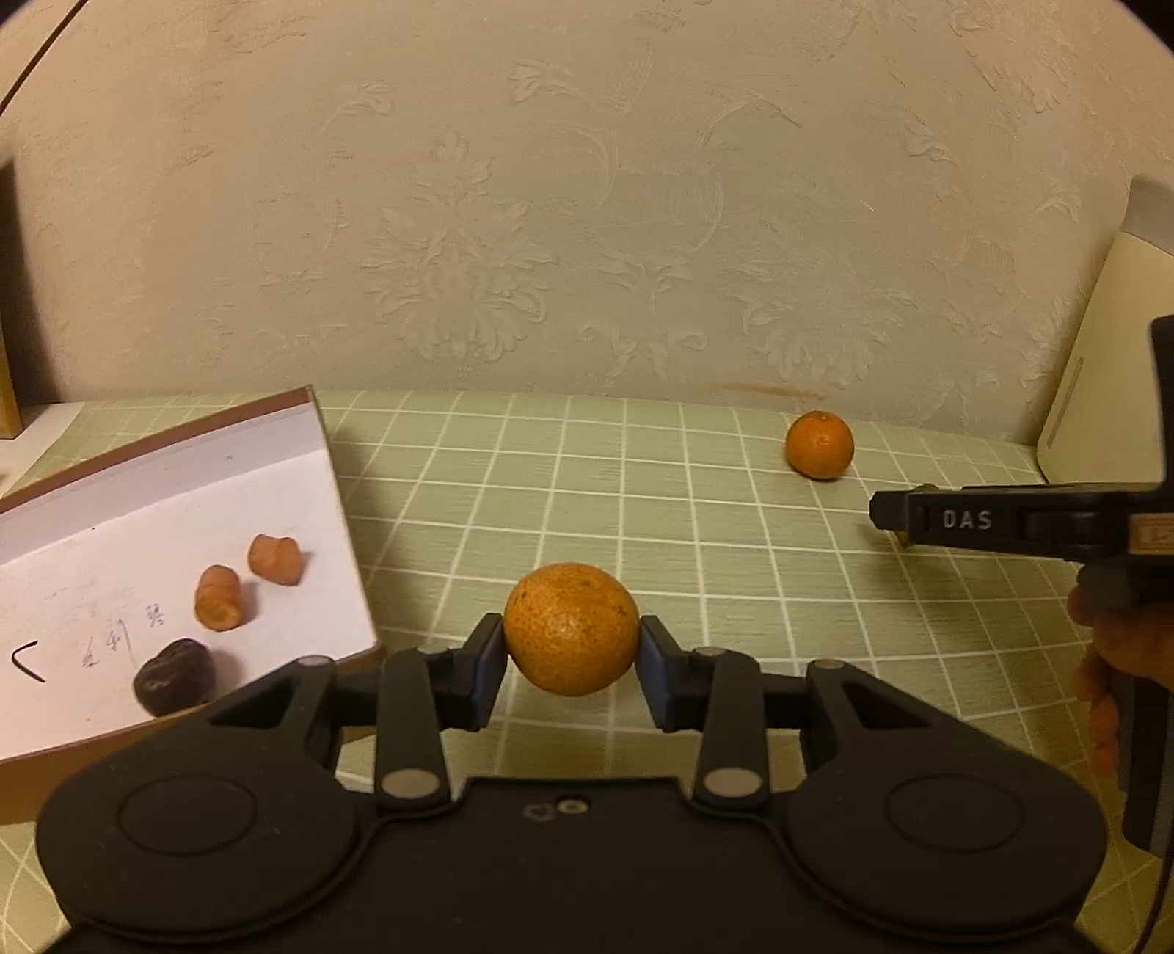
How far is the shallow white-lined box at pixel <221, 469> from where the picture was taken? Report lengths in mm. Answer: 289 millimeters.
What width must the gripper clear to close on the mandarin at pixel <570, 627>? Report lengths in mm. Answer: I'd estimate 36 millimeters.
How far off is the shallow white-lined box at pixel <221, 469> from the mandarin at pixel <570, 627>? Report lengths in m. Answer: My estimate is 0.273 meters.
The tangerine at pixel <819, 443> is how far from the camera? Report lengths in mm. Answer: It's about 293 millimeters away.
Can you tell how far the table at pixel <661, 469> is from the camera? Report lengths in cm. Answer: Depth: 31.2 centimeters.
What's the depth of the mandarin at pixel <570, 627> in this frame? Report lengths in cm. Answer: Roughly 13.3 centimeters.
